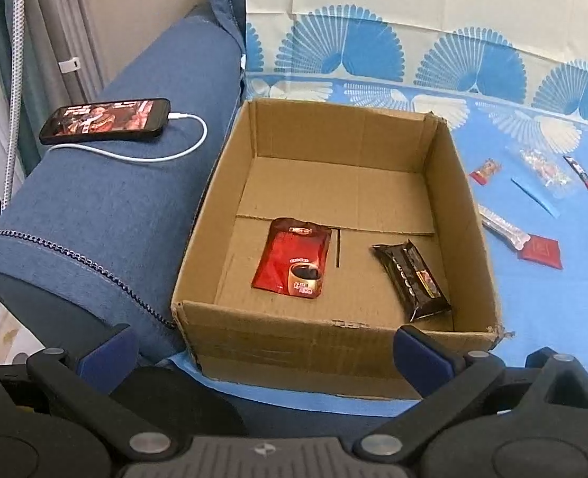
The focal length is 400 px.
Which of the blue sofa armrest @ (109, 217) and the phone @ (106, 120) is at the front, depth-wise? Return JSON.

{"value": "blue sofa armrest"}

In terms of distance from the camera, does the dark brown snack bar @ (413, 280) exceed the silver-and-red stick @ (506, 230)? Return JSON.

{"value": false}

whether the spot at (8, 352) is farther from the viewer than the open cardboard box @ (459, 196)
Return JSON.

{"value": true}

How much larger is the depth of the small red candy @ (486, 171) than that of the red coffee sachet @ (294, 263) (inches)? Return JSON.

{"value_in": 6.8}

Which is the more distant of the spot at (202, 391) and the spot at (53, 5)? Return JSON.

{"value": "spot at (53, 5)"}

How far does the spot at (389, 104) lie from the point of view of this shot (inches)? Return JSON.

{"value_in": 29.8}

